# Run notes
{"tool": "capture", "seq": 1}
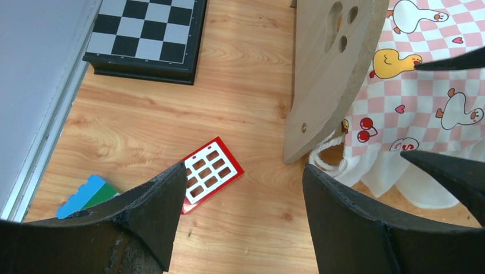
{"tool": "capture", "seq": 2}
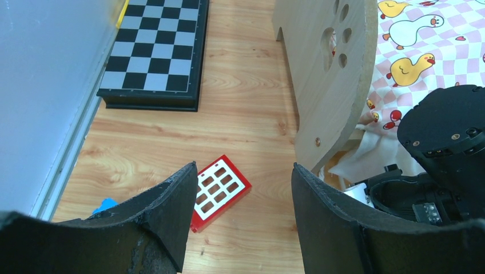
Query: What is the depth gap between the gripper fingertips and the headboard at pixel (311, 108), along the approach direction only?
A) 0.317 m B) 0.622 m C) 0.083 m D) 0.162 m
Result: D
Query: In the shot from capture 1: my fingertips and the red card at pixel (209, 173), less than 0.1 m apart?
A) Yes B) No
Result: B
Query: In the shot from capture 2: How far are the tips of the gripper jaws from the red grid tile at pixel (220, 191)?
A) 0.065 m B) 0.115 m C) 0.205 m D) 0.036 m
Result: C
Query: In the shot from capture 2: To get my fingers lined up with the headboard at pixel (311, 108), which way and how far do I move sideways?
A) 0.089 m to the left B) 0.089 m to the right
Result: B
